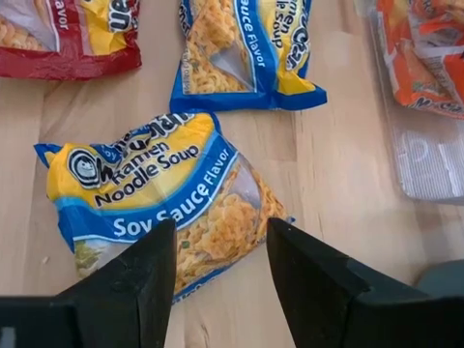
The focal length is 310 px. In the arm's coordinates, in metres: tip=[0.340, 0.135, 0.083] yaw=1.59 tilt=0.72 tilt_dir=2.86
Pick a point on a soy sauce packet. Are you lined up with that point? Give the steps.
Soy sauce packet: at (160, 188)
Spot straight below the gripper: (190, 245)
Gap right in the picture: about -0.016 m
Gap up in the picture: about 0.028 m
Picture right, in the arm's axes = (cos(yaw), sin(yaw)) = (cos(1.59), sin(1.59)) = (-0.019, 1.000)
Picture up, in the arm's axes = (-sin(yaw), cos(yaw)) = (-1.000, -0.019)
Move = gap right * picture right + gap up * picture up = -0.016 * (-0.019, 1.000) + 0.028 * (-1.000, -0.019) = (-0.028, -0.017) m
Target = tip + move = (0.340, 0.135) + (-0.028, -0.017) = (0.312, 0.118) m
Length of the move = sqrt((-0.028)^2 + (-0.017)^2) = 0.033 m
Lined up (within 0.02 m)? 0.033 >= 0.02, so no
